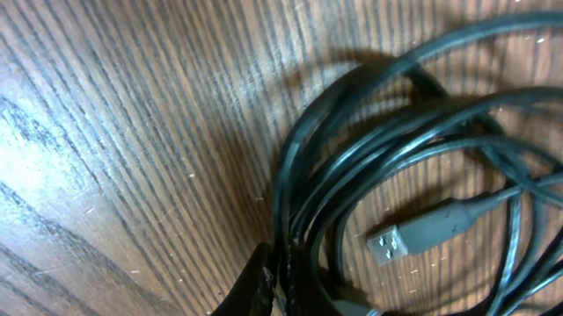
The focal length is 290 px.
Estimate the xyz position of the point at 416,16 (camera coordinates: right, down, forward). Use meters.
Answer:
(0.042, -0.045, 0.089)

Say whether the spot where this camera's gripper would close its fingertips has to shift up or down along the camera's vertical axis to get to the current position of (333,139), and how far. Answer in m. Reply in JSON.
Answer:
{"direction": "up", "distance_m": 0.040}

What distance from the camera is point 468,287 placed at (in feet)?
0.480

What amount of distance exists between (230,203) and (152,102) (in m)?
0.040

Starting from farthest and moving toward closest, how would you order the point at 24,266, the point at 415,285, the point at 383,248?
the point at 415,285 → the point at 383,248 → the point at 24,266

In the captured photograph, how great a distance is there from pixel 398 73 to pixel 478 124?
0.038 metres

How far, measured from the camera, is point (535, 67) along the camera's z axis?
0.347ft

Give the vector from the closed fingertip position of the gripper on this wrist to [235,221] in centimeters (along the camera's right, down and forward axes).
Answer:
(-1.6, -1.2, 0.5)

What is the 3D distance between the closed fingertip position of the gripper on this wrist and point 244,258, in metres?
0.018

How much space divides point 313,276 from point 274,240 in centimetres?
3.4

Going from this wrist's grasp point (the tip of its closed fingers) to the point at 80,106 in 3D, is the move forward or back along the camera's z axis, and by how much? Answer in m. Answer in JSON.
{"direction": "back", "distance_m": 0.019}

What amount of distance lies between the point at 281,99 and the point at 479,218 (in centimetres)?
10.9

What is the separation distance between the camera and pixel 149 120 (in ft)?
0.268

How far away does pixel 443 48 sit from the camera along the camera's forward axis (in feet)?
0.310

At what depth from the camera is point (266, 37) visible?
0.081 m

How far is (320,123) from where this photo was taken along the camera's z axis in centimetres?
9.3

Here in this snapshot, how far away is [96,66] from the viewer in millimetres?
74

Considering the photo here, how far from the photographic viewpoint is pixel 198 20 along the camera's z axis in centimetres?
7.5

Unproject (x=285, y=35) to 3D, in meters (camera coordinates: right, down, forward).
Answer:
(0.001, -0.035, 0.082)

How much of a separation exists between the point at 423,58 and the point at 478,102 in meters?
0.024

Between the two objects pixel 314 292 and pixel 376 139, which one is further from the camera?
pixel 376 139

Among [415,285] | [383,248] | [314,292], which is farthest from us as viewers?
[415,285]

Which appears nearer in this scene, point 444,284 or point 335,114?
point 335,114

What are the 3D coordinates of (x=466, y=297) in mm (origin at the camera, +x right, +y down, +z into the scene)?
(97, 73, 149)

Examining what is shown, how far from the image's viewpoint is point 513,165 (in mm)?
112

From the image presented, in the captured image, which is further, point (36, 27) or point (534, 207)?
point (534, 207)

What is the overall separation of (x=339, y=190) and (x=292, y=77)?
1.60 inches
